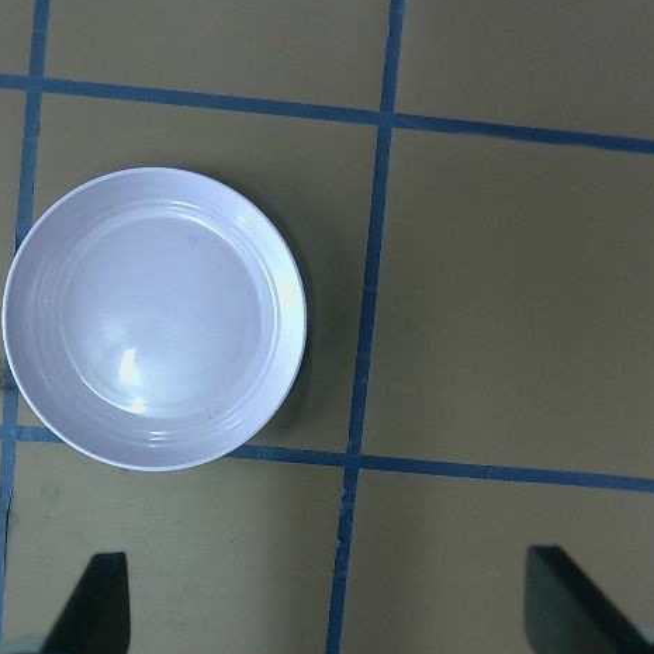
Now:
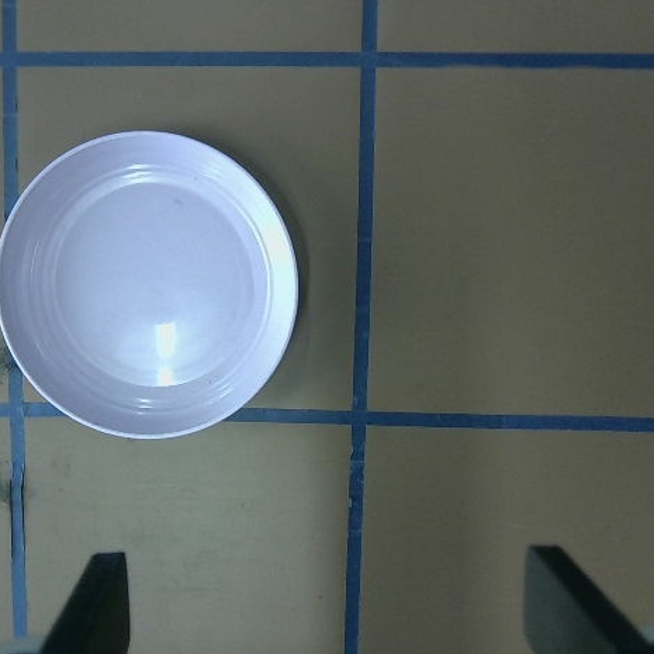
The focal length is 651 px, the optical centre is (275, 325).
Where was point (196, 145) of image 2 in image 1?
[216, 185]
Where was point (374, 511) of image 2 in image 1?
[361, 553]
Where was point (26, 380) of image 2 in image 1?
[23, 403]
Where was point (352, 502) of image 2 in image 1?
[340, 544]
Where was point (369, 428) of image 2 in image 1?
[361, 471]
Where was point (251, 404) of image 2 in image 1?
[249, 442]
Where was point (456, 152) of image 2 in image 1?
[461, 214]
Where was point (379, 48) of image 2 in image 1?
[396, 109]
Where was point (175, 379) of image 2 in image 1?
[175, 411]
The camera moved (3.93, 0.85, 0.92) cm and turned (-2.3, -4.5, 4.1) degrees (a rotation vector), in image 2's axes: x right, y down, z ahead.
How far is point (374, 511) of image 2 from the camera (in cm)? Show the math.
In image 1: (361, 553)
Lens distortion: small
With the camera's turn undone = (361, 553) rotated by (2.3, 4.5, -4.1) degrees = (427, 519)
Parallax in x = 427 - 374 = 53 px
Pixels from centre = 427 - 275 = 152 px
Depth = (focal length * move right - pixels from centre * move ahead) / parallax = (651 * 3.93 - 152 * 0.92) / 53 = (2558.43 - 139.84) / 53 = 2418.59 / 53 = 45.6 cm
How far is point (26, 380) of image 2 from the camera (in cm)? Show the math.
In image 1: (23, 403)
Lens distortion: small
With the camera's turn undone = (23, 403) rotated by (2.3, 4.5, -4.1) degrees = (86, 390)
Parallax in x = 86 - 26 = 60 px
Pixels from centre = 86 - 275 = -189 px
Depth = (focal length * move right - pixels from centre * move ahead) / parallax = (651 * 3.93 - (-189) * 0.92) / 60 = (2558.43 - (-173.88)) / 60 = 2732.31 / 60 = 45.5 cm
